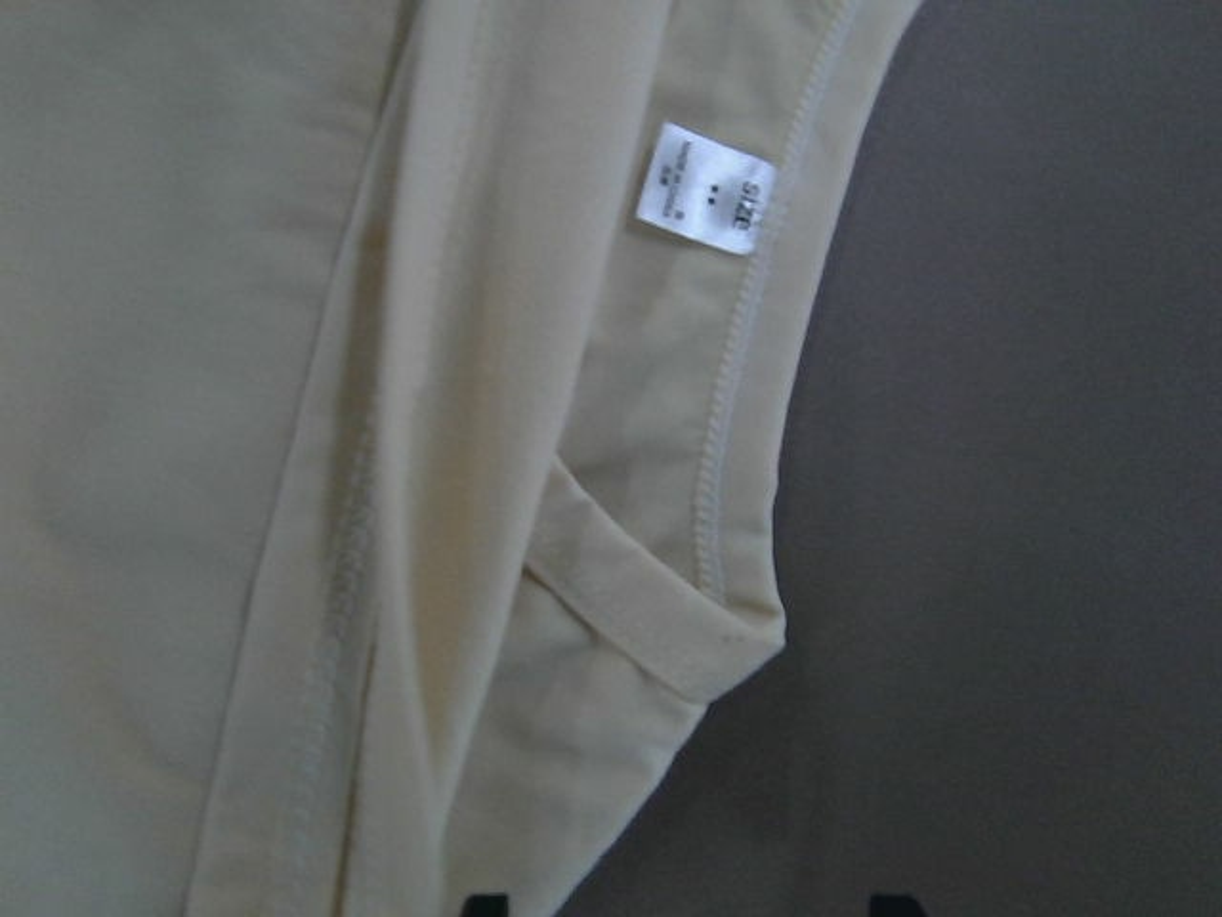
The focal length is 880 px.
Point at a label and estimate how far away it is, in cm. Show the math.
Pixel: (707, 190)
Edges: (650, 170), (762, 210)
Span in pixels = sqrt((762 - 650)^2 + (210 - 170)^2) = 119 px
Physical span: about 2.5 cm
Distance from the camera = focal length * physical span / span in pixels = 880 * 2.5 / 119 = 18.5 cm
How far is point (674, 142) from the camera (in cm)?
18.0
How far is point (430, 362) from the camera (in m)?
0.167
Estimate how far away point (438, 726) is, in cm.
16.4
